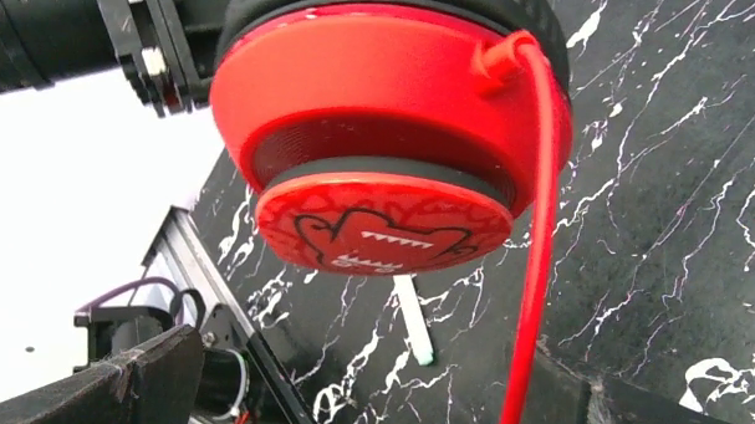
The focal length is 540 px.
Input: In a left-right flipped copy of this picture, which side would the dark ear cup at (x=521, y=4) be on relative to the red headphones at (x=382, y=147), left or right? Answer in JSON.
Output: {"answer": "left"}
Input: Suppose the red headphones at (x=382, y=147) slid a tiny bit left within the picture. Would its on-screen distance from the dark ear cup at (x=521, y=4) grow? Answer in JSON.
Output: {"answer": "yes"}
